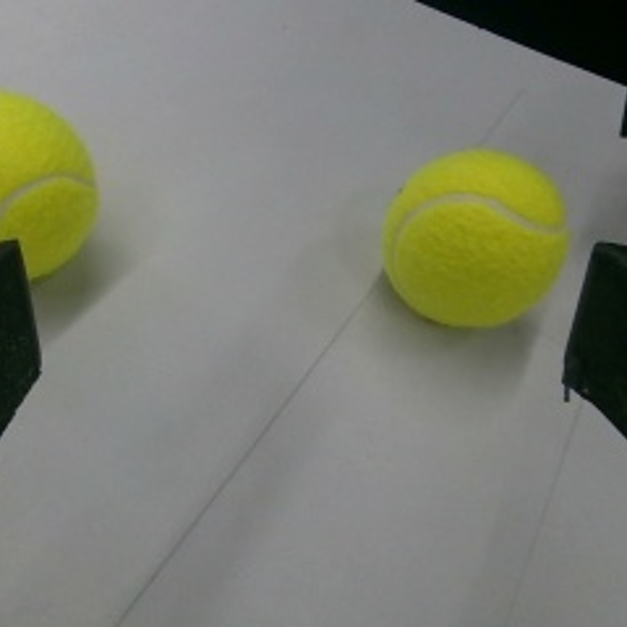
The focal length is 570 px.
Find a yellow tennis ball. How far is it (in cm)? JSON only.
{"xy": [476, 241], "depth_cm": 18.8}
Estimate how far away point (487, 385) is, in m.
0.22
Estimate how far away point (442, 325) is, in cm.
23.4
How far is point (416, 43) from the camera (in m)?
0.38
